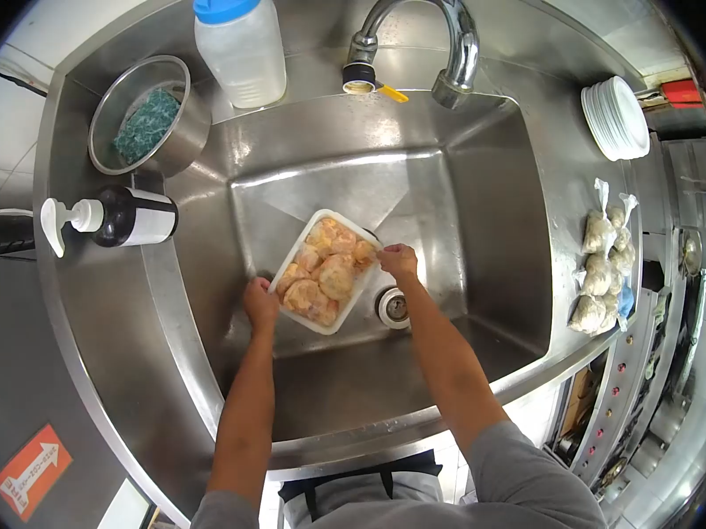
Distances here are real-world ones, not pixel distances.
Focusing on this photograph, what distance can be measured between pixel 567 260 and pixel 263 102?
59.3 centimetres

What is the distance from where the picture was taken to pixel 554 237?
406 millimetres

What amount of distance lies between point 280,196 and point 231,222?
14.5 cm

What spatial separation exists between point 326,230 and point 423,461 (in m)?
0.585

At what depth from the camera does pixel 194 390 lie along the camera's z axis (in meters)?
0.340

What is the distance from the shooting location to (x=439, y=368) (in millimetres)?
350

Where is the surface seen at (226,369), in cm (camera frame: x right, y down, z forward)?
(-20.6, 16.9, 38.5)

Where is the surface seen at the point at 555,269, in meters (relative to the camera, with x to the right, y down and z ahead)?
(0.386, 0.003, 0.413)

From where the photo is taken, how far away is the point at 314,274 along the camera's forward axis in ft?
2.162

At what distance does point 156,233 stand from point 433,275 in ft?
2.222

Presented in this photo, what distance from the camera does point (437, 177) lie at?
28.39 inches

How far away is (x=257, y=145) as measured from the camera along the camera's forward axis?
650mm

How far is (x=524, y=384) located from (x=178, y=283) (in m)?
0.633

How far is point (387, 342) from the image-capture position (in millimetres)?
782

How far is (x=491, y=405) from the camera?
269 mm

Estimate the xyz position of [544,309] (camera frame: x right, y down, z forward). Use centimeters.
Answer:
(39.2, 8.5, 44.9)

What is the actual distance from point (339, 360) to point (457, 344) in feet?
1.524

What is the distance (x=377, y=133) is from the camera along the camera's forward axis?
2.171ft
